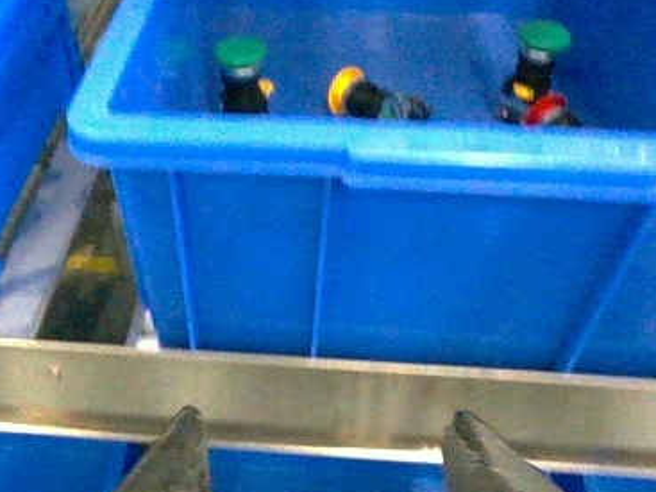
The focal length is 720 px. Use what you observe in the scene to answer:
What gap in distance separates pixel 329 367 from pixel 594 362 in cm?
15.2

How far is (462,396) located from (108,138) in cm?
21.2

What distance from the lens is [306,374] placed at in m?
0.359

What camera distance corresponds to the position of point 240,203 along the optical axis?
321 mm

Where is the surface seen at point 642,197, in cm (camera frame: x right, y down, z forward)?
(12.6, -1.9, 30.1)

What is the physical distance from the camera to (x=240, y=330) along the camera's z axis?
387mm

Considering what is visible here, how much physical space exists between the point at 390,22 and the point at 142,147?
0.519 metres

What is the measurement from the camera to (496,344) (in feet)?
1.284

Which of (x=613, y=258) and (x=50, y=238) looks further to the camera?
(x=50, y=238)

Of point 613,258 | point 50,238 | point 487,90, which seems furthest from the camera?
point 487,90

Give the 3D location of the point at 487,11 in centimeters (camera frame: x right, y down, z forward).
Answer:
(16.1, -24.0, 75.9)

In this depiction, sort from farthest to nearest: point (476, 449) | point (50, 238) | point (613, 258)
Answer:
1. point (50, 238)
2. point (613, 258)
3. point (476, 449)

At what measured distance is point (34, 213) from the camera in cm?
47.6

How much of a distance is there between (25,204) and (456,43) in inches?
17.29

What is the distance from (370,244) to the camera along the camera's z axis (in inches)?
13.30

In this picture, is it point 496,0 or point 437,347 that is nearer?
point 437,347

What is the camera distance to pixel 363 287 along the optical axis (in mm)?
361

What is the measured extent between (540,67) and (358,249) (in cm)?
31.1

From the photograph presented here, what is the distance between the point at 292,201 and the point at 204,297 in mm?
84

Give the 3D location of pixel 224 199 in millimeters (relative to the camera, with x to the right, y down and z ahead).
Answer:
(-47, -21, 320)

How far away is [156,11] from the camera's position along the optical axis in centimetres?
37.8

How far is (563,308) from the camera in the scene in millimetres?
370
